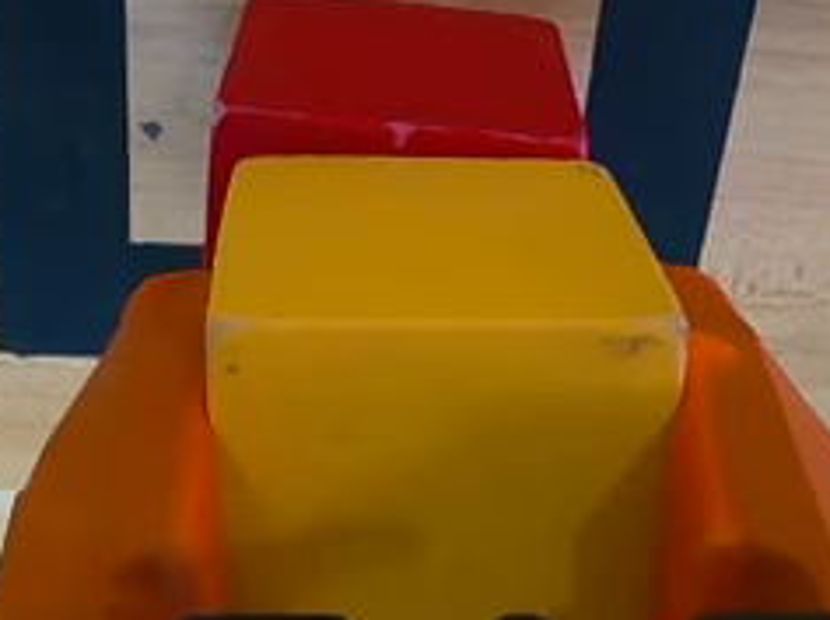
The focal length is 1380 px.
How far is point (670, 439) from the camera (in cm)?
11.8
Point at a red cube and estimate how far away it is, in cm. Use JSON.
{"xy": [334, 78], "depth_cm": 15.2}
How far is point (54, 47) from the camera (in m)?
0.183
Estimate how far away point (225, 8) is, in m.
0.180
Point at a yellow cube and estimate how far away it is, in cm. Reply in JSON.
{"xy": [443, 334], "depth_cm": 11.4}
